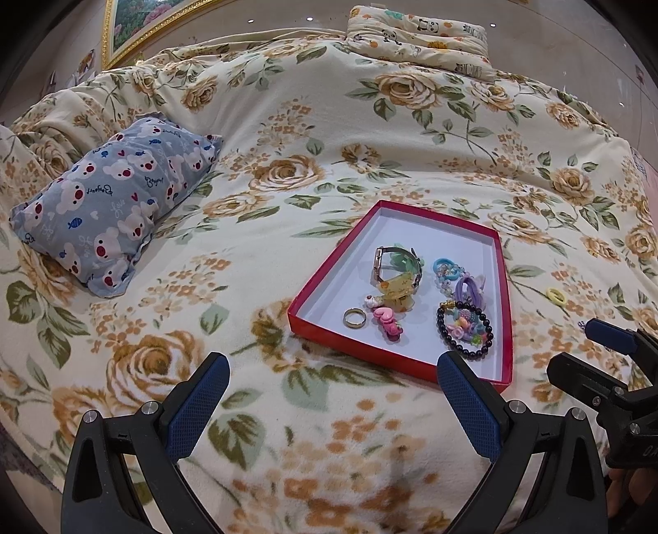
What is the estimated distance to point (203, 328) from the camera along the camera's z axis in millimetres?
283

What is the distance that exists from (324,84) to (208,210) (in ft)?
1.433

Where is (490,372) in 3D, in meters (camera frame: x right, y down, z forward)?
(0.150, 0.087, 0.198)

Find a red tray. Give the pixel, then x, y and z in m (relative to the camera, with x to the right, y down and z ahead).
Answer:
(370, 349), at (0.031, 0.057, 0.206)

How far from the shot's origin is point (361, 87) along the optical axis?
51.0 centimetres

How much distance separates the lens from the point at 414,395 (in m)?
0.184

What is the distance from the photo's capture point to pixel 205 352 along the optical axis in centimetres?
25.9

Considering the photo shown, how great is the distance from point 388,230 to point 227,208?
37.0 cm

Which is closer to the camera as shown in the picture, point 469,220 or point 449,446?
point 449,446

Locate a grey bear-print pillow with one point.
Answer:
(115, 205)

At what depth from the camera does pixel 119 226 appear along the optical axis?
0.349 metres

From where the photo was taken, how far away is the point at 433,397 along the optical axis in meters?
0.181

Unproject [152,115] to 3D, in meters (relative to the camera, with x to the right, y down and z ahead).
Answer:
(-0.543, -0.497, 0.489)

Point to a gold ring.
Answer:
(345, 318)

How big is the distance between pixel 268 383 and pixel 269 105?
668mm

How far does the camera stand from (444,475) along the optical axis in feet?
0.409

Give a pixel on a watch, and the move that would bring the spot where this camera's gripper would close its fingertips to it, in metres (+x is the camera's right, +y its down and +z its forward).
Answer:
(394, 263), offset (0.082, -0.059, 0.202)

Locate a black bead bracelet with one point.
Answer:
(442, 328)

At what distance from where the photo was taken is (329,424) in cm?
16.7

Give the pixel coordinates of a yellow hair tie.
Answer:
[549,293]

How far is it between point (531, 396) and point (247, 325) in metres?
0.305

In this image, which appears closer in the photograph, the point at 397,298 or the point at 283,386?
the point at 283,386
